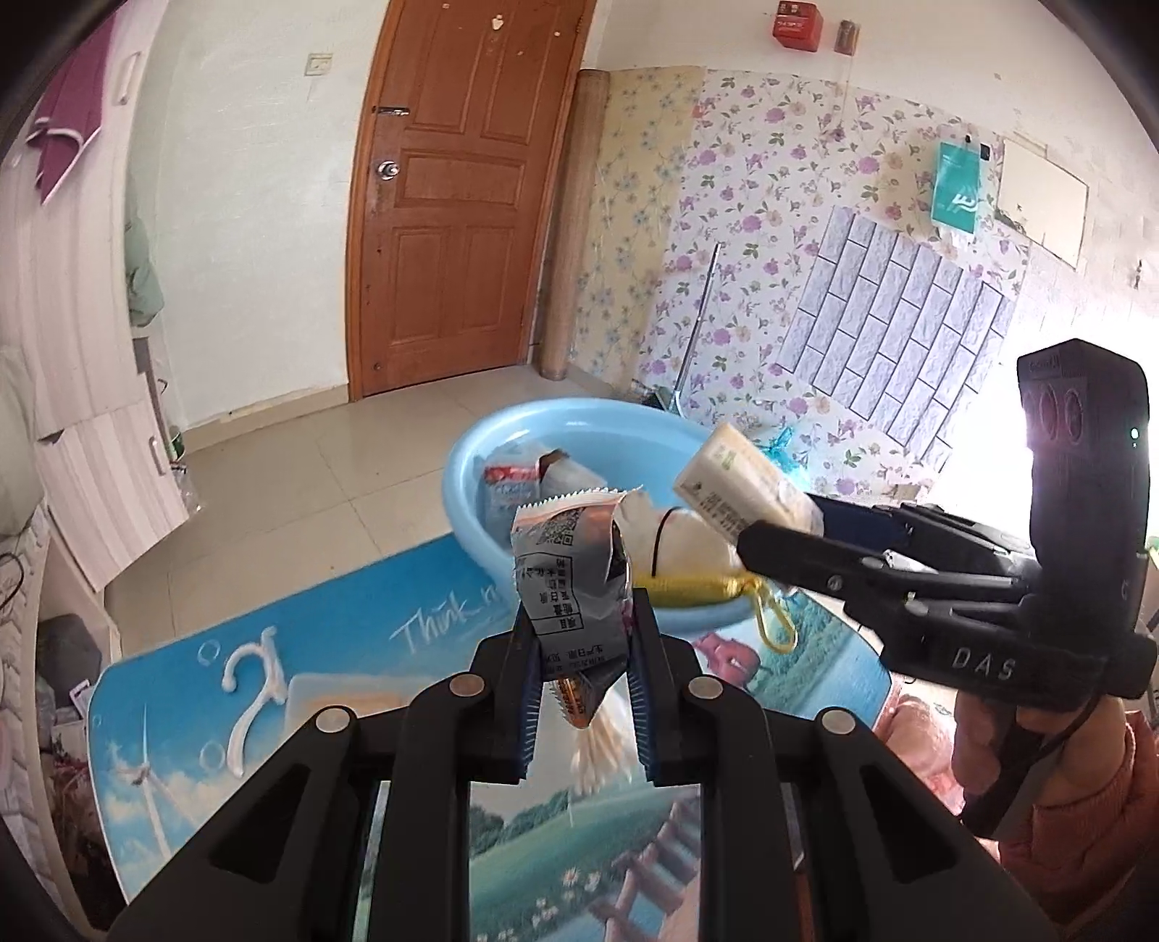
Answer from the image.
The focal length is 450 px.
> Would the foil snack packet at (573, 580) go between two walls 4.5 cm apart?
Yes.
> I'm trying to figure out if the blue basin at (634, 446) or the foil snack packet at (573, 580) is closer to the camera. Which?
foil snack packet
